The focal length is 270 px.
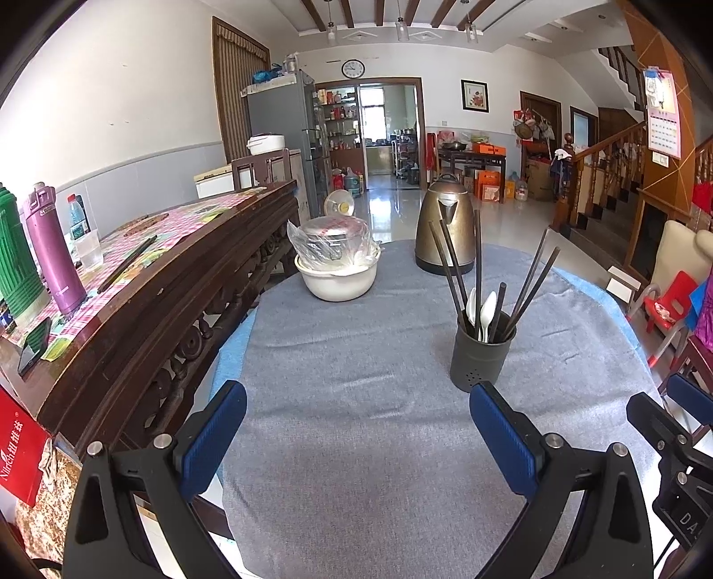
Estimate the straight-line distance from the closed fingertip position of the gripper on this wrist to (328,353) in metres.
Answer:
0.317

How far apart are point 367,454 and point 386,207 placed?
3427 mm

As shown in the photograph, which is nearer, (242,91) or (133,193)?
(133,193)

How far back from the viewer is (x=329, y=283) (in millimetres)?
527

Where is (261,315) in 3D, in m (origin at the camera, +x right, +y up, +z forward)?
(-0.196, -0.021, 0.544)

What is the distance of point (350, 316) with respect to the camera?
52.1 cm

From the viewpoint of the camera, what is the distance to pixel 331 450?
298 millimetres

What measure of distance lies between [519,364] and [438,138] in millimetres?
4397

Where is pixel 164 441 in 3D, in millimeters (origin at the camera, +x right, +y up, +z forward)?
(-60, -42, 62)

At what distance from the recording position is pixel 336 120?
12.279 ft

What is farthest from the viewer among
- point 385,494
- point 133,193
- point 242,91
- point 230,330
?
point 242,91

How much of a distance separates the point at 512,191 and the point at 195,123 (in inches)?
171.84

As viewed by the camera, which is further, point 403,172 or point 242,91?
point 403,172

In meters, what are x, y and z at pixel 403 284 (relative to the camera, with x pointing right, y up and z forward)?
(0.106, 0.046, 0.604)

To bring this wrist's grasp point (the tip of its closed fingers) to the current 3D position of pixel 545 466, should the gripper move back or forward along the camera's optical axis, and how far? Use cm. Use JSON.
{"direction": "back", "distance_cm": 7.6}

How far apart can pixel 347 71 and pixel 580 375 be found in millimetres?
4824

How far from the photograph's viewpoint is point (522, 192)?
3.568m

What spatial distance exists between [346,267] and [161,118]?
1788 mm

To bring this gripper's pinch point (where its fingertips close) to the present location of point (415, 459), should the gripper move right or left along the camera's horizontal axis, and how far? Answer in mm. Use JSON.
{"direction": "right", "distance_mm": 71}

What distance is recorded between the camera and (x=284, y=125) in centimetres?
232.4

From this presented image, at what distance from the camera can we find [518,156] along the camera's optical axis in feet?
12.059

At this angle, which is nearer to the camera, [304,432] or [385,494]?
[385,494]

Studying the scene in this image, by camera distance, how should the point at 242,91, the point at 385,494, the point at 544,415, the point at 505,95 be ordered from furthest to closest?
the point at 505,95 → the point at 242,91 → the point at 544,415 → the point at 385,494

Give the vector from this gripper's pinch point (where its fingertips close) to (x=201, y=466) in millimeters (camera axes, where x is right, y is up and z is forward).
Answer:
(-48, -16, -67)

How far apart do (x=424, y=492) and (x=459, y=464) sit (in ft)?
0.177

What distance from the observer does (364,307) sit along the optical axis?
0.543 m

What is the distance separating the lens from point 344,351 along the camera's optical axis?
1.459 feet
